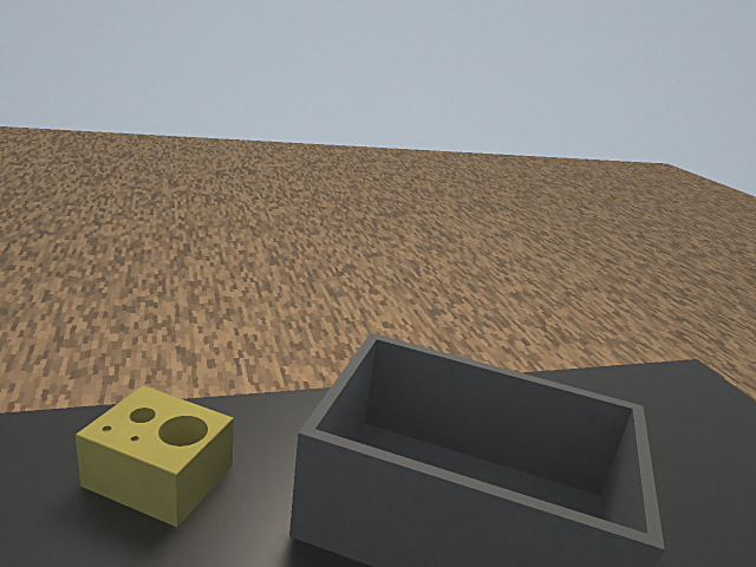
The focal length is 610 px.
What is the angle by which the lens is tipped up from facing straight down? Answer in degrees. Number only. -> 65
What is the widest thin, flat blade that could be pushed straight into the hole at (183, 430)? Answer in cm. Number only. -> 3.1
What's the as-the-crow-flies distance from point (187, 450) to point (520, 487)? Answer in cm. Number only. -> 23.7
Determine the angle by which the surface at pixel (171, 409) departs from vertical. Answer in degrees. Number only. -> 90
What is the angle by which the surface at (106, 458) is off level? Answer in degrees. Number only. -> 90
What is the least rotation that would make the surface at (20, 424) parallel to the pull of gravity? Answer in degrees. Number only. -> 90
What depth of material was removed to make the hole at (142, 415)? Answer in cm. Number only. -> 0.9
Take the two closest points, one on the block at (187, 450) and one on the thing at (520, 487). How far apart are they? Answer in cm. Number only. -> 6.3
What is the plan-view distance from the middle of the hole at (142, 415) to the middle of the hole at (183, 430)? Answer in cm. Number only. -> 3.2
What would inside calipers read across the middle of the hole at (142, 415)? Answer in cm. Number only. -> 1.6
